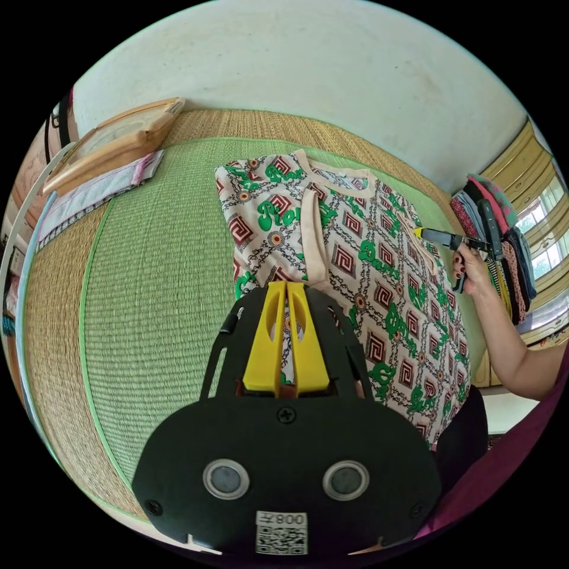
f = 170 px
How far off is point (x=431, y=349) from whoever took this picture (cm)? 24.6 centimeters
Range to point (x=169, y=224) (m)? 0.186 meters
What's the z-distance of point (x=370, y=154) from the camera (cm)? 42.8 centimeters
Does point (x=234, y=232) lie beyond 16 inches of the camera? No
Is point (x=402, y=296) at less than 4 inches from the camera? No
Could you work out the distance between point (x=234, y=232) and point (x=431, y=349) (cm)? 40.6 centimeters
